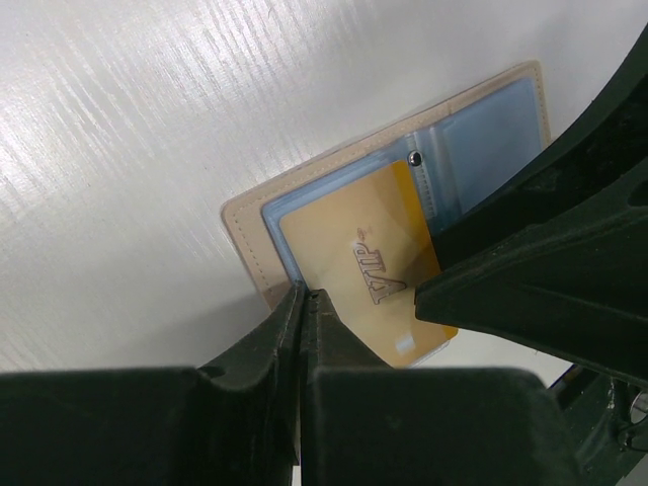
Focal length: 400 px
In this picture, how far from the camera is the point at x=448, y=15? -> 16.0 centimetres.
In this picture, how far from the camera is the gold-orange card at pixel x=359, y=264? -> 15.8 centimetres.
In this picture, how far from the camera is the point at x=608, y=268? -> 11.2 centimetres.
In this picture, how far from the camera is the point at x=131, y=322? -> 13.1 centimetres.
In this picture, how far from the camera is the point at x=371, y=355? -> 8.4 centimetres.
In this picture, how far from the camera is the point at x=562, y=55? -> 19.3 centimetres.
